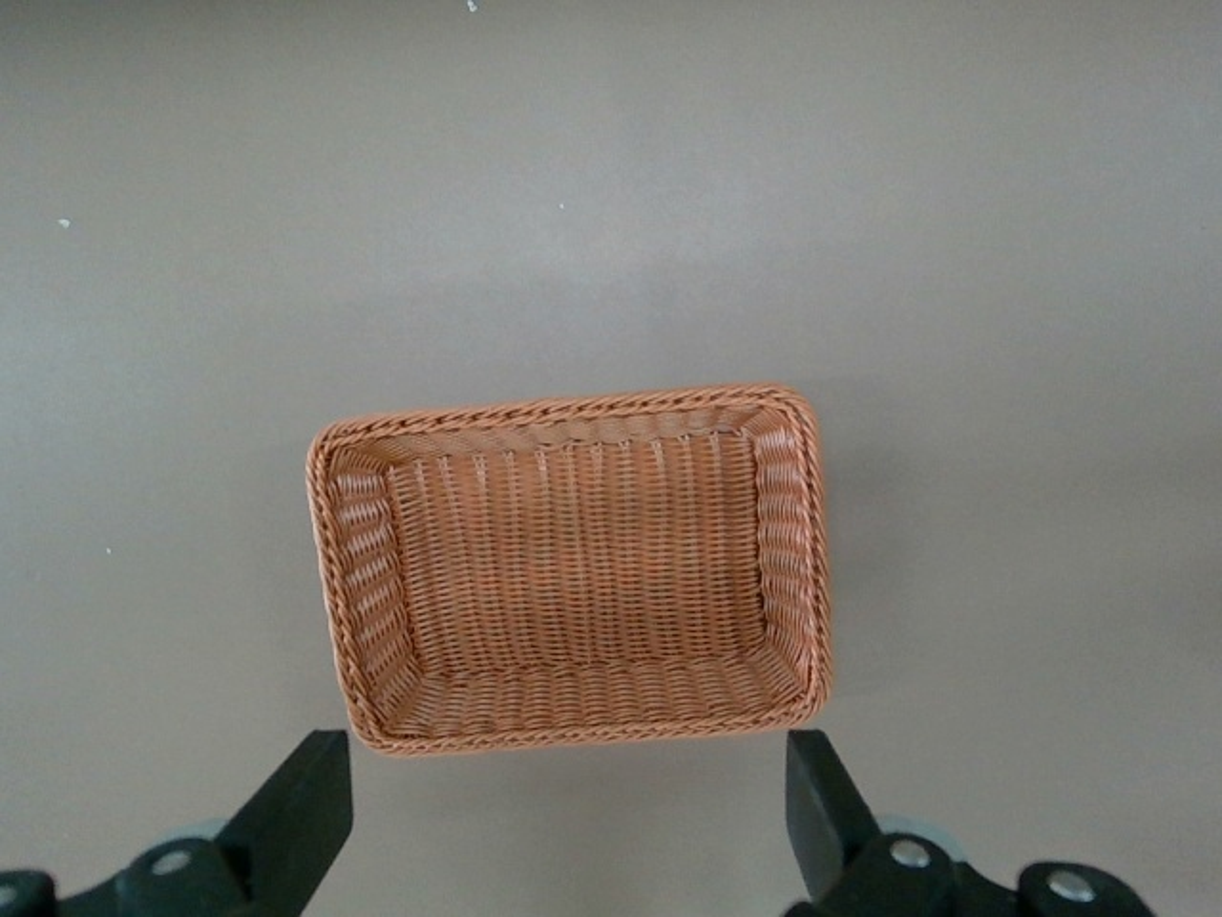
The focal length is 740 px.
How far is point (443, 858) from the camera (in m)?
0.61
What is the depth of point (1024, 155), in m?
0.52
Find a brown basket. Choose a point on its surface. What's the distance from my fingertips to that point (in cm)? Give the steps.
Where the fingertips would meet: pixel (570, 746), depth ≈ 16.4 cm
Brown basket: pixel (554, 572), depth ≈ 56.5 cm
Ahead = object depth - fingertip depth = 56.5 - 16.4 = 40.1 cm
Right of the fingertips ≈ -3.7 cm
Down from the fingertips ≈ 1.8 cm
Distance = √(ahead² + right² + down²) = √(40.1² + (-3.7)² + 1.8²) = 40.3 cm
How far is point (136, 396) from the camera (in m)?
0.55
